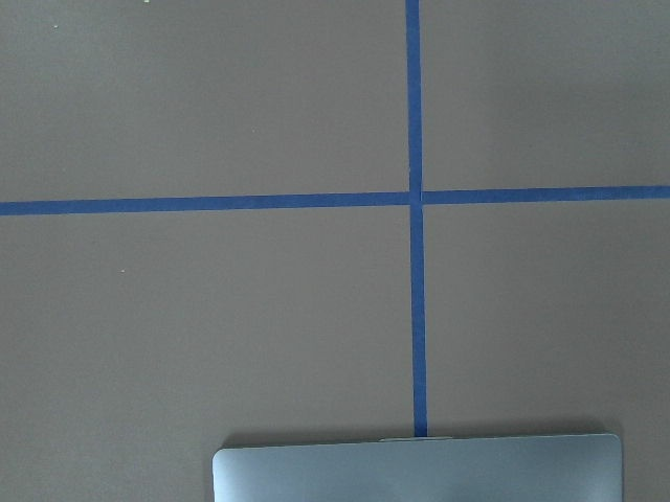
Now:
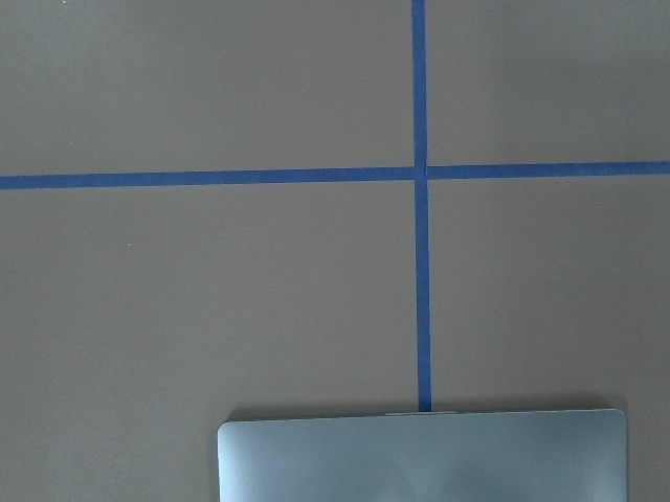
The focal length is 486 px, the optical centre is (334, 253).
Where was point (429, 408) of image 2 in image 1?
[425, 433]
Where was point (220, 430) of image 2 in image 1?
[216, 456]
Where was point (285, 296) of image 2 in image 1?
[280, 322]
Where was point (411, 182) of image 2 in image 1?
[407, 207]
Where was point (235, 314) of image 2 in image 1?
[230, 340]
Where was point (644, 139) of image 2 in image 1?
[640, 164]
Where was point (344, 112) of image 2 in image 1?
[339, 137]
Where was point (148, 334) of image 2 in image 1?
[142, 360]
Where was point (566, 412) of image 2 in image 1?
[562, 437]
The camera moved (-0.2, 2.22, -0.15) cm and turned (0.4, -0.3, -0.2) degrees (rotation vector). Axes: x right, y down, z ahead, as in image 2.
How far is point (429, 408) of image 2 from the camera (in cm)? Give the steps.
Match in image 1: (425, 433)
Lens distortion: small
With the camera's turn undone = (425, 433) rotated by (-0.4, 0.3, 0.2) degrees = (427, 437)
Parallax in y = 437 − 408 = 29 px
Pixels from centre = 437 − 253 = 184 px
Depth = (focal length × move down − pixels from centre × move ahead) / parallax = (486 × 2.22 − 184 × (-0.15)) / 29 = (1078.92 − (-27.6)) / 29 = 1106.52 / 29 = 38.2 cm
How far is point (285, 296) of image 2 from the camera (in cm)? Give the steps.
Match in image 1: (280, 322)
Lens distortion: small
With the camera's turn undone = (280, 322) rotated by (-0.4, 0.3, 0.2) degrees = (282, 325)
Parallax in y = 325 − 296 = 29 px
Pixels from centre = 325 − 253 = 72 px
Depth = (focal length × move down − pixels from centre × move ahead) / parallax = (486 × 2.22 − 72 × (-0.15)) / 29 = (1078.92 − (-10.8)) / 29 = 1089.72 / 29 = 37.6 cm
